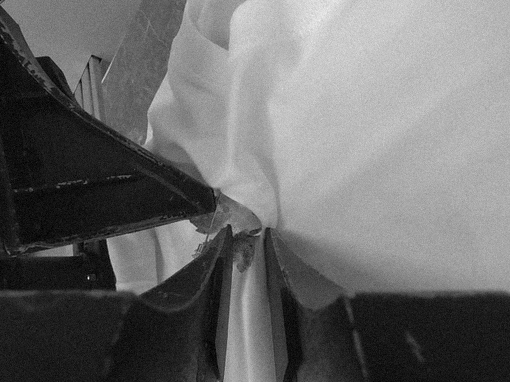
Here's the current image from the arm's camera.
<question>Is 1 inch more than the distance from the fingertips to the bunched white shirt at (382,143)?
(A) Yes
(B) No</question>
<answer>B</answer>
